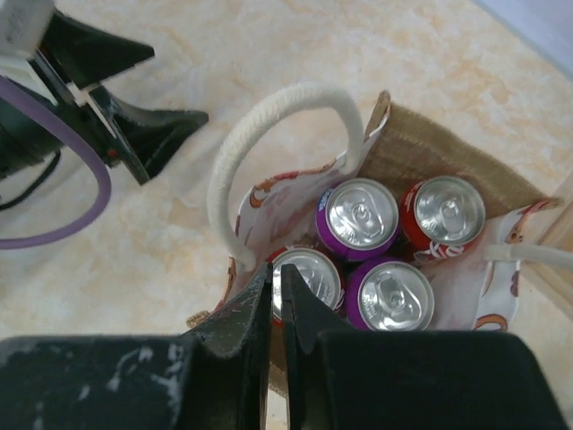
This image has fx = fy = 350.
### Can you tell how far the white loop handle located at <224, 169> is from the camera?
13.9 cm

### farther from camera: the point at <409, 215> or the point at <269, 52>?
the point at <269, 52>

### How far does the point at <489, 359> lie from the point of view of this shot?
3.3 cm

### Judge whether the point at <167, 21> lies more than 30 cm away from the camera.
yes

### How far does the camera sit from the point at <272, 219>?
26.9 cm

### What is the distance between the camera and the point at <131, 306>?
34.6 cm

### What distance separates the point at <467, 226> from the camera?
25.7 cm

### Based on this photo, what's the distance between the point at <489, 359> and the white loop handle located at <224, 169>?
12.0 cm

